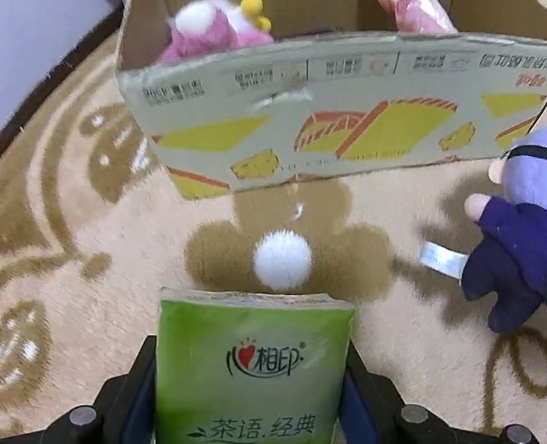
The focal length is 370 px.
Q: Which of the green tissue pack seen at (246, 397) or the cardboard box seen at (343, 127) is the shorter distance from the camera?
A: The green tissue pack
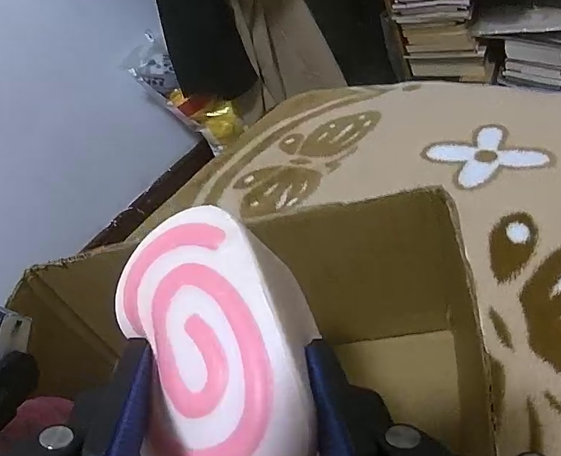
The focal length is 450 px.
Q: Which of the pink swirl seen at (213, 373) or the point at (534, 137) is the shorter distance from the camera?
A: The pink swirl seen at (213, 373)
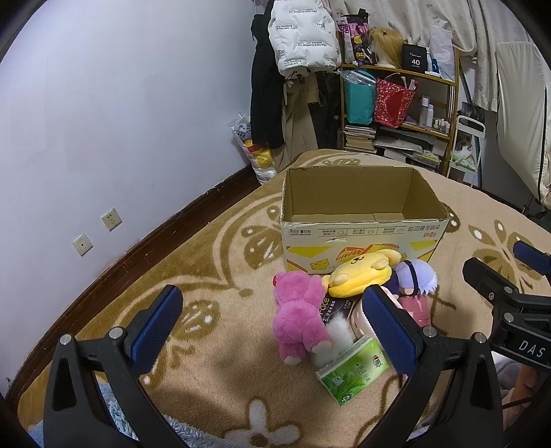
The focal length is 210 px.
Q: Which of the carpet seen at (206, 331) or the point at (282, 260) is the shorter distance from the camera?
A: The carpet seen at (206, 331)
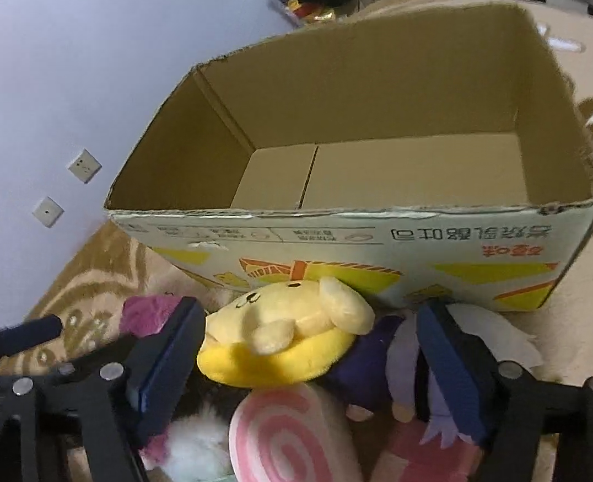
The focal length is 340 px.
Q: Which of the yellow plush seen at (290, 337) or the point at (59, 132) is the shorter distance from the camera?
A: The yellow plush seen at (290, 337)
